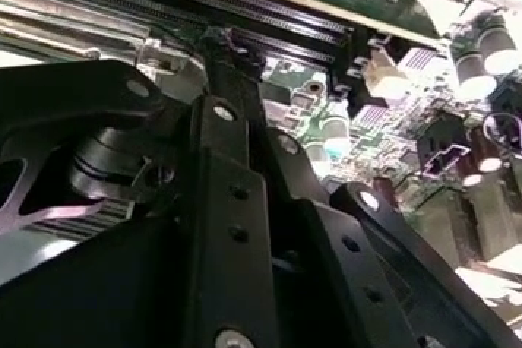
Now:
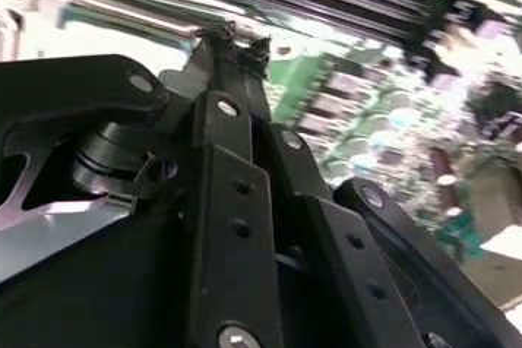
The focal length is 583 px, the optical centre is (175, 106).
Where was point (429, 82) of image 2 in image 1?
[353, 115]
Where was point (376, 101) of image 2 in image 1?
[309, 128]
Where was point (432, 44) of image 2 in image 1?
[355, 72]
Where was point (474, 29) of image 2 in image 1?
[399, 58]
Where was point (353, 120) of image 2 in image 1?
hidden
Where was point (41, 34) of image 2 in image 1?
out of view
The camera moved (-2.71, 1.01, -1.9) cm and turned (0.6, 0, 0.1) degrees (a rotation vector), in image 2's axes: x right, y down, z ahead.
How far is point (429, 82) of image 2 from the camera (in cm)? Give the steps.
Same point in image 1: (353, 115)
Lens distortion: small
With the camera's turn undone = (353, 115) rotated by (-0.6, 0, -0.1) degrees = (353, 121)
Disparity in x = 353 - 429 = -76 px
Pixels from centre = 353 - 175 = 178 px
Depth = (focal length × move right - pixels from centre × move ahead) / disparity = (583 × (-2.71) - 178 × (-1.9)) / (-76) = (-1579.93 - (-338.2)) / (-76) = -1241.73 / (-76) = 16.3 cm
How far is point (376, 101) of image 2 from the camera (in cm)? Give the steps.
Same point in image 1: (309, 128)
Lens distortion: small
With the camera's turn undone = (309, 128) rotated by (-0.6, 0, -0.1) degrees = (309, 134)
Disparity in x = 309 - 376 = -67 px
Pixels from centre = 309 - 175 = 134 px
Depth = (focal length × move right - pixels from centre × move ahead) / disparity = (583 × (-2.71) - 134 × (-1.9)) / (-67) = (-1579.93 - (-254.6)) / (-67) = -1325.33 / (-67) = 19.8 cm
